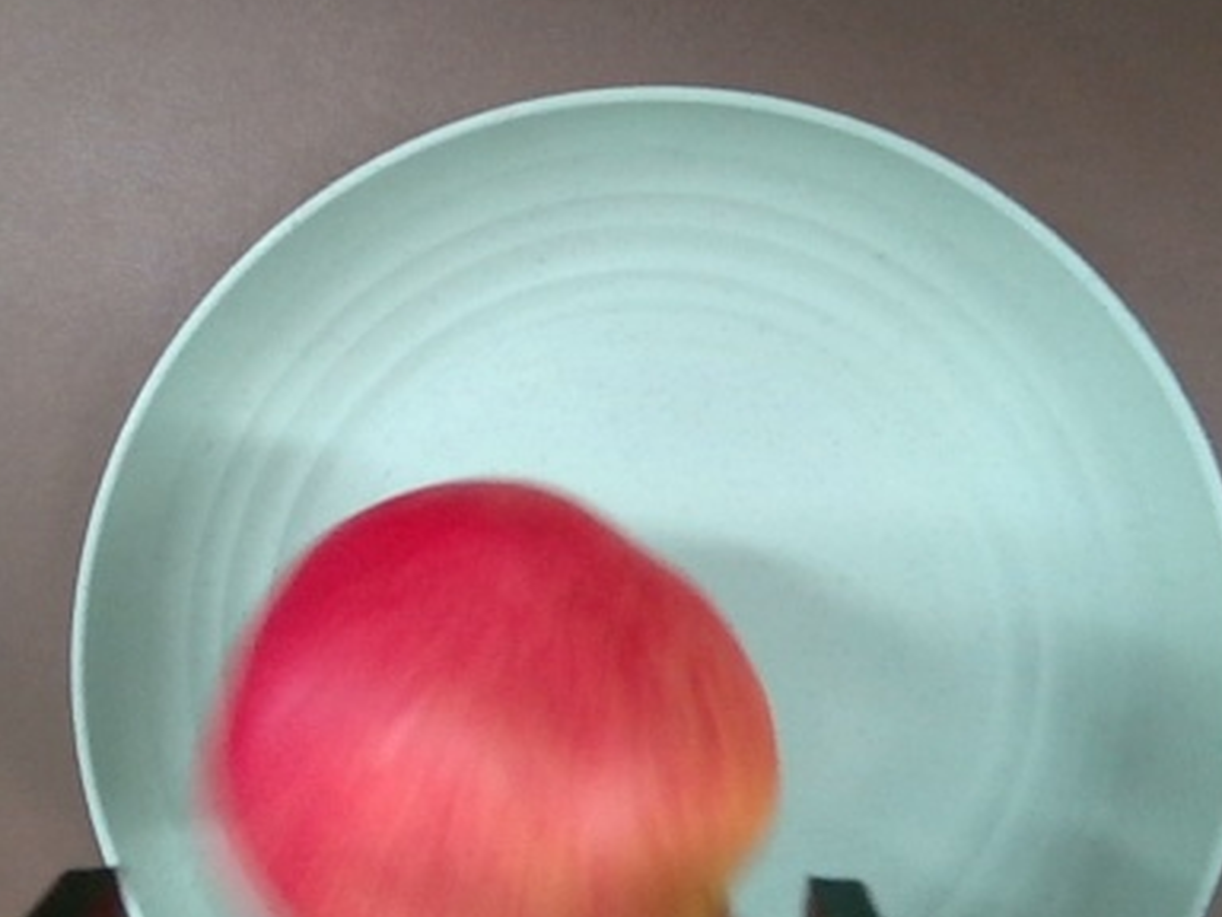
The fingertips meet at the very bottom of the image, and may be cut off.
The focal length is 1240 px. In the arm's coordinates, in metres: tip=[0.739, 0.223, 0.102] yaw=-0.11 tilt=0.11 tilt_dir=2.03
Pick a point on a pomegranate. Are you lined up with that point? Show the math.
Pomegranate: at (501, 765)
Where the gripper would land: (497, 837)
Offset right in the picture ≈ 0.001 m
Offset up in the picture ≈ 0.011 m
Picture right, in the arm's axes = (cos(yaw), sin(yaw)) = (cos(-0.11), sin(-0.11)) = (0.994, -0.110)
Picture up, in the arm's axes = (-sin(yaw), cos(yaw)) = (0.110, 0.994)
Move = offset right × picture right + offset up × picture up = 0.001 × (0.994, -0.110) + 0.011 × (0.110, 0.994) = (0.002, 0.011) m
Target = tip + move = (0.739, 0.223) + (0.002, 0.011) = (0.741, 0.234) m
Distance to move = √(0.002² + 0.011²) = 0.011 m
Lined up (within 0.02 m)? 0.011 < 0.02, so yes
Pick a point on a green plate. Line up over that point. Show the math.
Green plate: at (994, 463)
Where the gripper would land: (497, 837)
Offset right in the picture ≈ 0.098 m
Offset up in the picture ≈ 0.057 m
Picture right, in the arm's axes = (cos(yaw), sin(yaw)) = (cos(-0.11), sin(-0.11)) = (0.994, -0.110)
Picture up, in the arm's axes = (-sin(yaw), cos(yaw)) = (0.110, 0.994)
Move = offset right × picture right + offset up × picture up = 0.098 × (0.994, -0.110) + 0.057 × (0.110, 0.994) = (0.104, 0.046) m
Target = tip + move = (0.739, 0.223) + (0.104, 0.046) = (0.843, 0.269) m
Distance to move = √(0.104² + 0.046²) = 0.114 m
Lined up before the move (within 0.02 m)? 0.114 ≥ 0.02, so no
